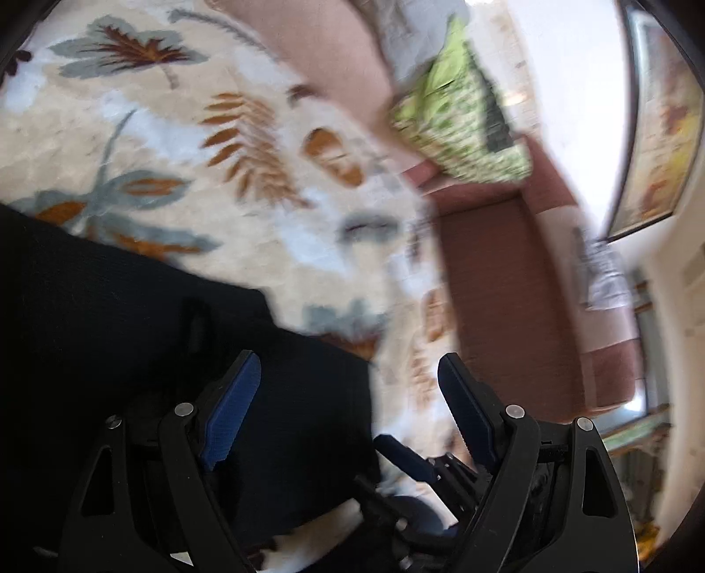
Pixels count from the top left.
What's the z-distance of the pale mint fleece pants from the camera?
I can't tell, because I don't see any pale mint fleece pants.
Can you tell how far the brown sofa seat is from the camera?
68.4 cm.
